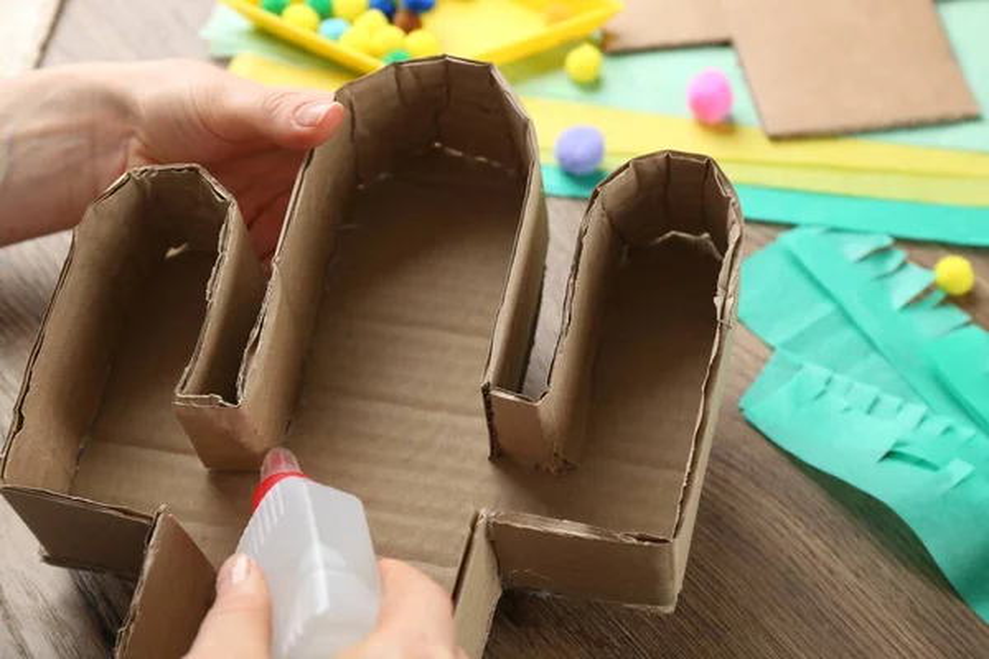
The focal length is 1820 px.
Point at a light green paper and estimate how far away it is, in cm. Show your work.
Location: (864, 317)
Edge pixels: (752, 257), (986, 386)
Size in pixels = √((986 − 752)² + (386 − 257)²) = 267 px
True size ≈ 11.1 cm
Distance from the camera = focal length × true size / size in pixels = 1820 × 11.1 / 267 = 75.7 cm
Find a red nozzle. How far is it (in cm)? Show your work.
Location: (274, 473)
Edge pixels: (251, 511), (290, 452)
Size in pixels = √((290 − 251)² + (511 − 452)²) = 71 px
True size ≈ 2.6 cm
Distance from the camera = focal length × true size / size in pixels = 1820 × 2.6 / 71 = 66.6 cm
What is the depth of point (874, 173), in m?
0.799
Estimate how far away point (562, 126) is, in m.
0.820
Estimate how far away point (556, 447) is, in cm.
67.6
